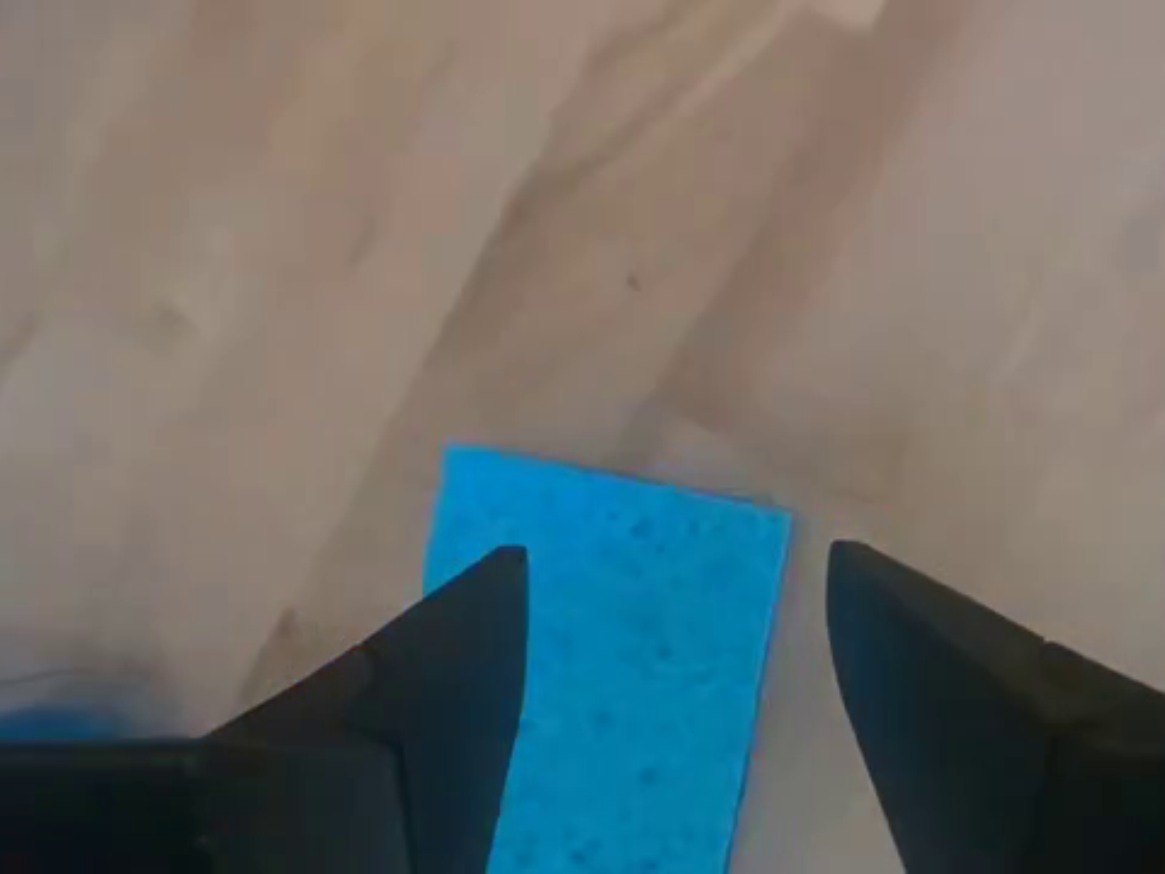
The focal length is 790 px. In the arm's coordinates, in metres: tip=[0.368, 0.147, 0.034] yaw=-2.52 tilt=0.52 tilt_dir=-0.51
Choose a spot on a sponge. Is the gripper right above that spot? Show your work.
Sponge: at (612, 656)
Going straight down, the gripper lands at: (706, 565)
Gap right in the image ≈ -0.017 m
Gap up in the image ≈ -0.016 m
Image right, in the arm's axes = (cos(yaw), sin(yaw)) = (cos(-2.52), sin(-2.52)) = (-0.813, -0.582)
Image up, in the arm's axes = (-sin(yaw), cos(yaw)) = (0.582, -0.813)
Move = gap right × image right + gap up × image up = -0.017 × (-0.813, -0.582) + (-0.016) × (0.582, -0.813) = (0.005, 0.023) m
New position = tip + move = (0.368, 0.147) + (0.005, 0.023) = (0.373, 0.170) m
Length of the move = √(0.005² + 0.023²) = 0.024 m
Lined up (within 0.02 m)? 0.024 ≥ 0.02, so no
